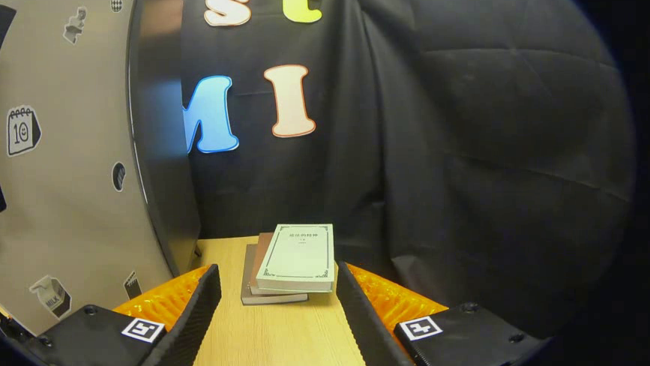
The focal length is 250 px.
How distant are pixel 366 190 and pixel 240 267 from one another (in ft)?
1.729

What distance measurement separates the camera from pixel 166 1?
0.295 m

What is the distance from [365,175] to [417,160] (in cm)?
20.5

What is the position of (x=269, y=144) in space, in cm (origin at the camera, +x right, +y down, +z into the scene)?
(-19.1, -15.3, 80.2)

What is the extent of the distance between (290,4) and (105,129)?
35.74 inches

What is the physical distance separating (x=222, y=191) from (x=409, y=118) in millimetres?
699

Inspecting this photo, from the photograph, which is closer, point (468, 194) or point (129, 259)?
point (129, 259)

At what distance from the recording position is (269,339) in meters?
0.406

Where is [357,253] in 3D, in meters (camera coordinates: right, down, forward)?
(0.138, 0.320, 0.915)

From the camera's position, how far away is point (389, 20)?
65.9cm

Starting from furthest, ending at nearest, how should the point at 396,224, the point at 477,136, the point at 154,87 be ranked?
the point at 396,224
the point at 477,136
the point at 154,87

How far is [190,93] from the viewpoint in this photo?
0.664m

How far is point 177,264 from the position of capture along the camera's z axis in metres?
0.383

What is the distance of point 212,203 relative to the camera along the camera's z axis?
779 millimetres

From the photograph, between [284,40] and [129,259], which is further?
[284,40]

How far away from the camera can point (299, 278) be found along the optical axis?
461mm

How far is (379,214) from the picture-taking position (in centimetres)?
87.0

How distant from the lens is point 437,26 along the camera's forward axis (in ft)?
1.838

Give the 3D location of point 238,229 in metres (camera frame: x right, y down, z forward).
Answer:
(-0.319, 0.205, 0.835)

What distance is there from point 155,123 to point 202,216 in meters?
0.523

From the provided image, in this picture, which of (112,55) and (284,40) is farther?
(284,40)

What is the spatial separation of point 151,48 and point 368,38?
749mm

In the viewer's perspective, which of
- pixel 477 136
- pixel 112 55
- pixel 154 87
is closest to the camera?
pixel 112 55
